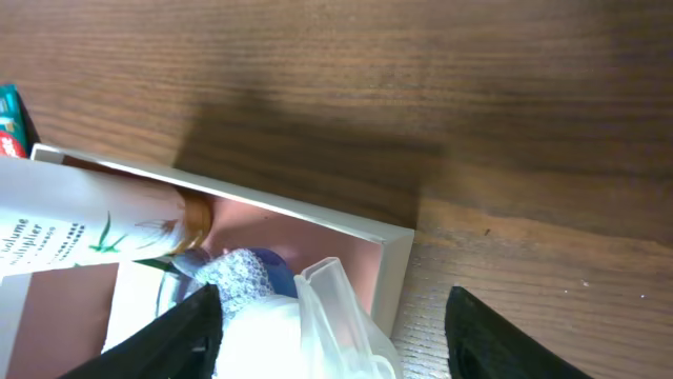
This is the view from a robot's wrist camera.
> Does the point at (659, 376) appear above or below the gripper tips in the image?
The point at (659, 376) appears below the gripper tips in the image.
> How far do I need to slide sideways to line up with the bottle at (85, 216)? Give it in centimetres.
That's 11.5 cm left.
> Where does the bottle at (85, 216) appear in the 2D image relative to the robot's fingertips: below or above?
The bottle at (85, 216) appears above the robot's fingertips in the 2D image.
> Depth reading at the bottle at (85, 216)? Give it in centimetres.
I'd estimate 15.7 cm.
